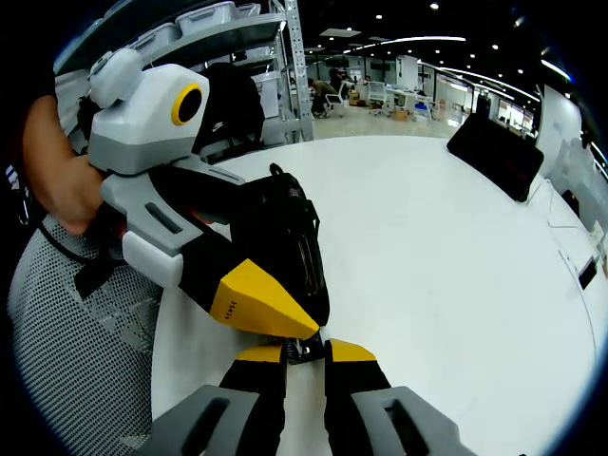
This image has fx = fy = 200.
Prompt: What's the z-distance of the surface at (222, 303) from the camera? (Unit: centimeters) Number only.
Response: 8.3

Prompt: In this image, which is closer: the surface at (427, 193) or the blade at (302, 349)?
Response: blade at (302, 349)

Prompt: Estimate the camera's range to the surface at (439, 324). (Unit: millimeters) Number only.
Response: 123

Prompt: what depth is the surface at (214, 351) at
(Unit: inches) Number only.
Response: 5.1

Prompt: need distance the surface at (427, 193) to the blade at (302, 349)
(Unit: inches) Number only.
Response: 9.8

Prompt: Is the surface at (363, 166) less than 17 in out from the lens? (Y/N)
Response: Y

